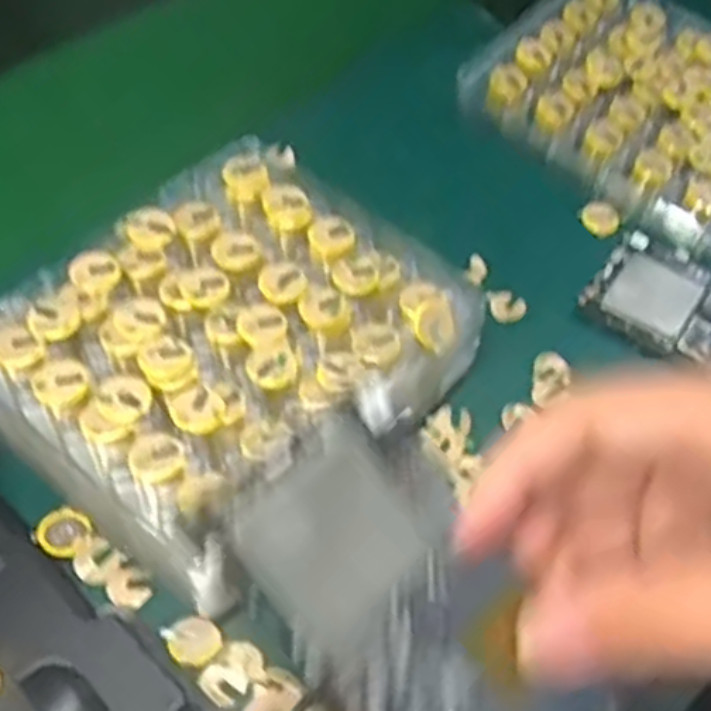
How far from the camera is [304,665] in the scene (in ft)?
0.751

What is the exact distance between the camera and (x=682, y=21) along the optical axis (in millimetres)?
572

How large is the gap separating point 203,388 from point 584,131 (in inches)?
10.50

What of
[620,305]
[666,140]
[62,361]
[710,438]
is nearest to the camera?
[710,438]

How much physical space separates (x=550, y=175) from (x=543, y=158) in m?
0.011

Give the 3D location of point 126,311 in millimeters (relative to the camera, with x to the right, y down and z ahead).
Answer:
(-91, -17, 391)

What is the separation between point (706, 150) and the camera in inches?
20.12

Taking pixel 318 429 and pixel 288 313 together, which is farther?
pixel 288 313

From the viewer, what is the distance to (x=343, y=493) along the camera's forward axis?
24.5 centimetres

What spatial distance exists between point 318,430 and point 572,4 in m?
0.416

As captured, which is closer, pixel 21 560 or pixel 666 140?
pixel 21 560

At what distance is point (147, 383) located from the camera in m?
0.375

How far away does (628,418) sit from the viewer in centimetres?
24.3

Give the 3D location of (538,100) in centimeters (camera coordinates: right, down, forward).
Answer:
(10.1, -13.9, 52.7)

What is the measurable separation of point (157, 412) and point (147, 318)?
44mm

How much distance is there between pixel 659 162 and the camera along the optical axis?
0.506 m

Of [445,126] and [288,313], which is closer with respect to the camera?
[288,313]

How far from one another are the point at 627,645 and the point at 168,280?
0.245 m

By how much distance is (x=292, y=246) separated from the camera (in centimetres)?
43.6

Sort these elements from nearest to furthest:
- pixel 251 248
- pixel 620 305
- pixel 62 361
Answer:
pixel 62 361, pixel 251 248, pixel 620 305

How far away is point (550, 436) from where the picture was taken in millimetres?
246

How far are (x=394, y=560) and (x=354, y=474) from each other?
2.5 cm

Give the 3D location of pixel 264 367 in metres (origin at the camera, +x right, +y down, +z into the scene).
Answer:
(-0.035, 0.005, 0.377)
